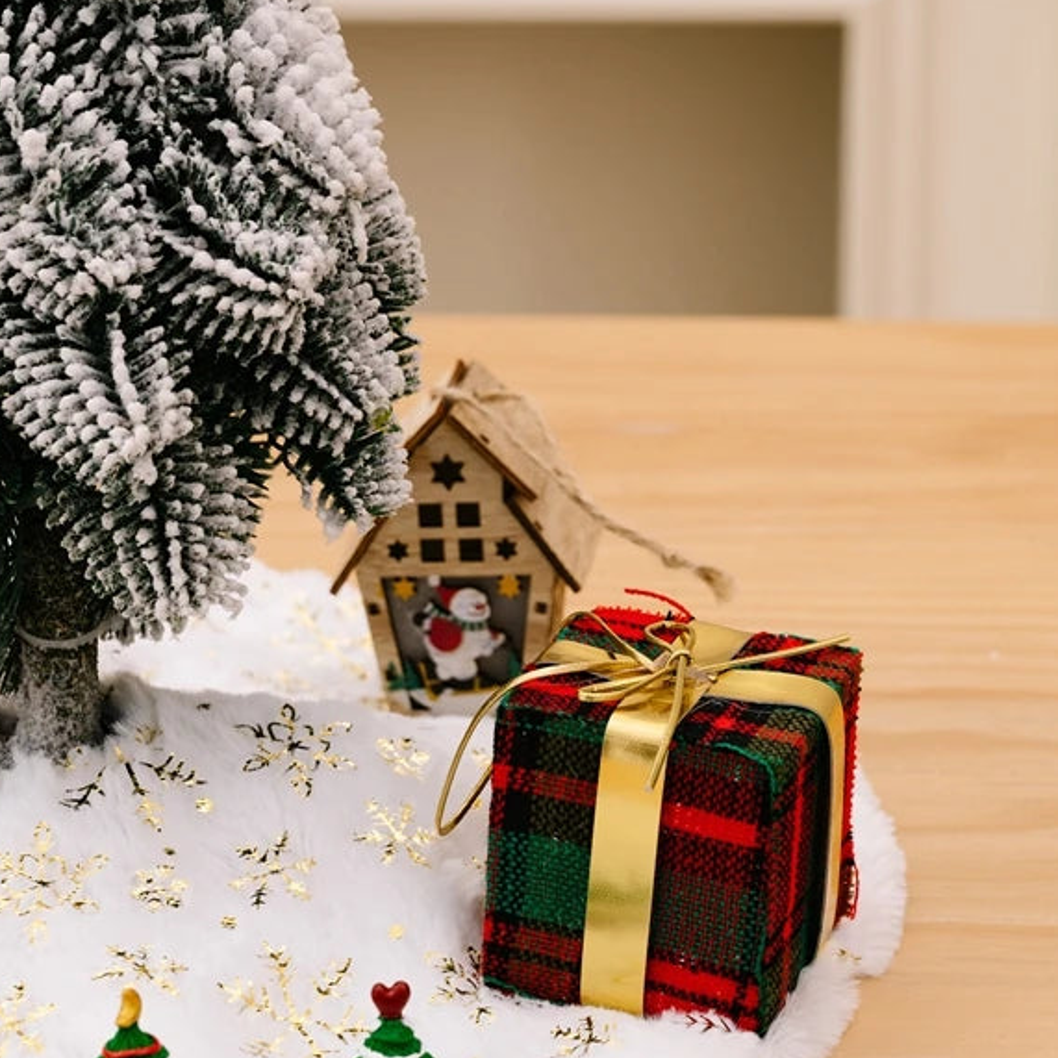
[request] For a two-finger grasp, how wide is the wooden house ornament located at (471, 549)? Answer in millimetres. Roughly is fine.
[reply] 49
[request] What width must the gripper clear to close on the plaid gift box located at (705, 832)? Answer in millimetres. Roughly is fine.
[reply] 74
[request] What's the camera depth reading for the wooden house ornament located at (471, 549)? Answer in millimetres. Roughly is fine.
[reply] 730
